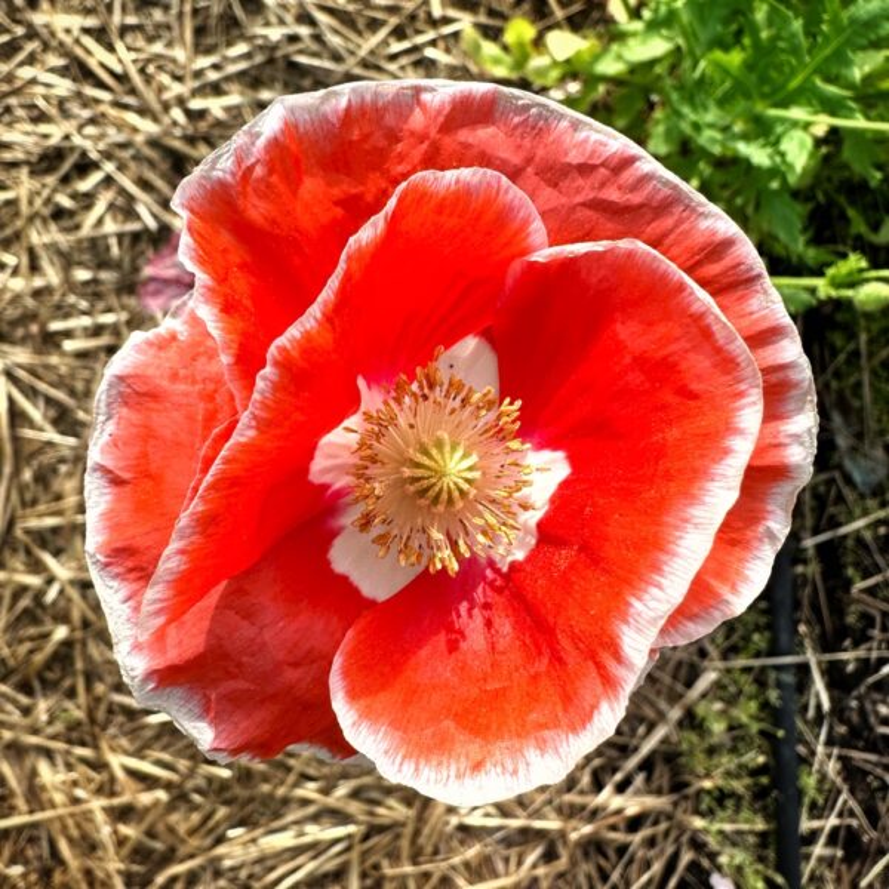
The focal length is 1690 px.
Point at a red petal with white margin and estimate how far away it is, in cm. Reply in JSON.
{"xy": [572, 197], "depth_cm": 19.8}
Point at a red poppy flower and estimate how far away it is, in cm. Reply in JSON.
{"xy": [442, 437], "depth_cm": 20.9}
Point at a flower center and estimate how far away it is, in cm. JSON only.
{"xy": [440, 471], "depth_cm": 20.7}
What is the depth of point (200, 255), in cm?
18.5
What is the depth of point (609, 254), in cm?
19.3
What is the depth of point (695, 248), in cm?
19.8
